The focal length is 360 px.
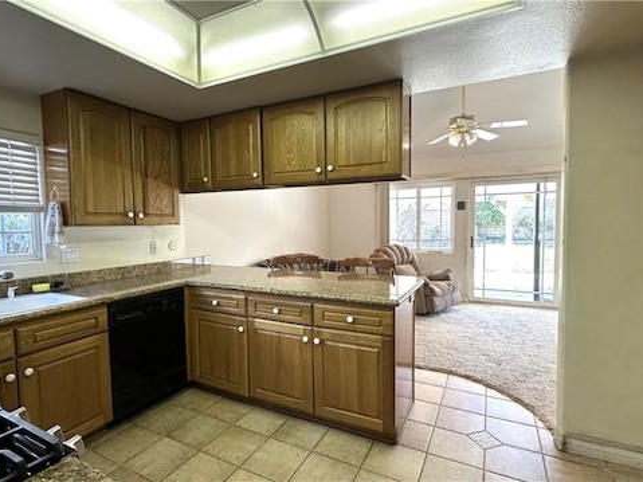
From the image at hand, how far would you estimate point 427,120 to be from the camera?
458 centimetres

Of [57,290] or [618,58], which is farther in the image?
[57,290]

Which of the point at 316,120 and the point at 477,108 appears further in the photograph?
the point at 477,108

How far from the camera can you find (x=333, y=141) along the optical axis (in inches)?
96.0

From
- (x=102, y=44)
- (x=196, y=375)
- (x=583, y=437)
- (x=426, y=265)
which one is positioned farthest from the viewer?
(x=426, y=265)

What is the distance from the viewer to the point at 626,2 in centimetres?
150

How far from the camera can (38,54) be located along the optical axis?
177cm

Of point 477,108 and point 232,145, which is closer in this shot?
point 232,145

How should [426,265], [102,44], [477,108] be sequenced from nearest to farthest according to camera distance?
[102,44]
[477,108]
[426,265]

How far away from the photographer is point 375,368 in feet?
6.83

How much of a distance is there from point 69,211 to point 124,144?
25.1 inches

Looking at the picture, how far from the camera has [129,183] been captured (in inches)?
104

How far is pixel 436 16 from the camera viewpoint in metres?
1.65

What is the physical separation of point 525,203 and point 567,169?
3824 mm

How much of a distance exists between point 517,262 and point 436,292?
161 centimetres

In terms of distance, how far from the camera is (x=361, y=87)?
232 cm

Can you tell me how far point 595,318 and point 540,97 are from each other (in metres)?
2.86

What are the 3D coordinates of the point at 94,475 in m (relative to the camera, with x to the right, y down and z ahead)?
(-0.41, 0.42, 0.64)

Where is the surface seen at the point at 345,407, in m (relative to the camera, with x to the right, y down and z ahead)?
(0.14, 1.01, 2.19)

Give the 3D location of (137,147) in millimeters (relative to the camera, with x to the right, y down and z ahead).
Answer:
(-1417, -720, 2713)

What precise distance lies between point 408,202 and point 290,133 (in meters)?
4.17

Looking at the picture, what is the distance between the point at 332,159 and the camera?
245 centimetres

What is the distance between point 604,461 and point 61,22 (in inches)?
135
